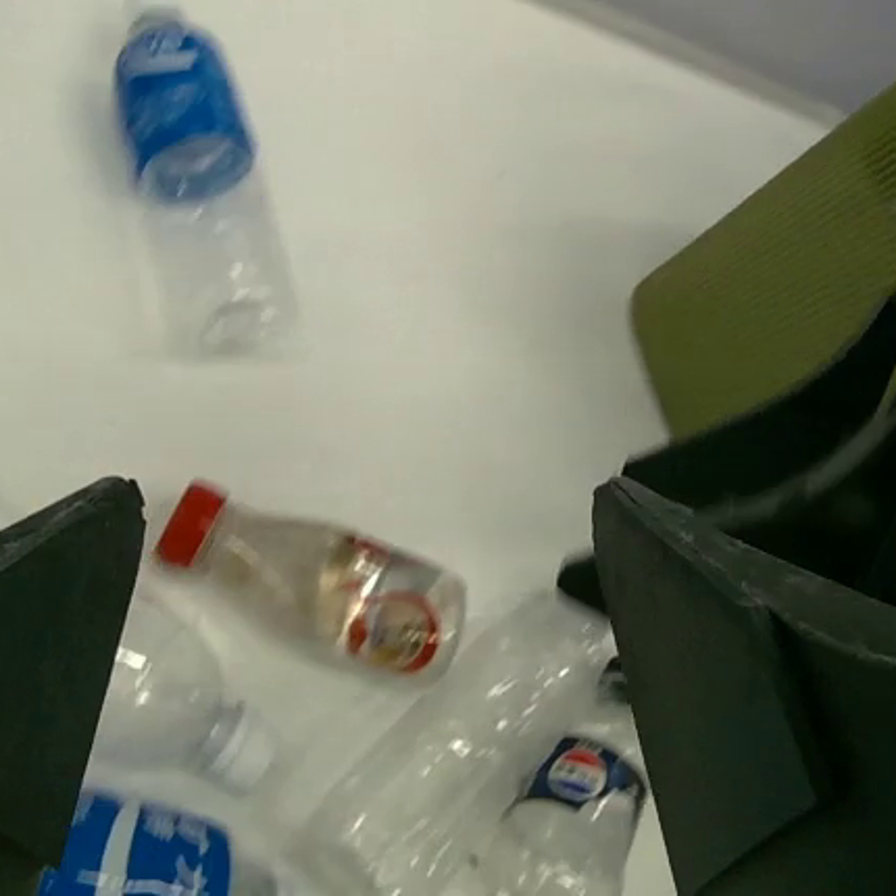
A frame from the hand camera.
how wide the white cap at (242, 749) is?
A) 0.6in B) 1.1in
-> B) 1.1in
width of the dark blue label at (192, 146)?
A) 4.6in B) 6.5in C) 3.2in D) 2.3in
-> D) 2.3in
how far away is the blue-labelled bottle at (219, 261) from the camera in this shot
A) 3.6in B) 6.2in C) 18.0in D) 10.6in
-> C) 18.0in
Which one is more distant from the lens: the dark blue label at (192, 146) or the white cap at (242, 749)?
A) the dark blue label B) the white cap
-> A) the dark blue label
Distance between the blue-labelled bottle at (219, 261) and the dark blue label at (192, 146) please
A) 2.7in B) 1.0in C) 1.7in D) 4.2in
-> A) 2.7in
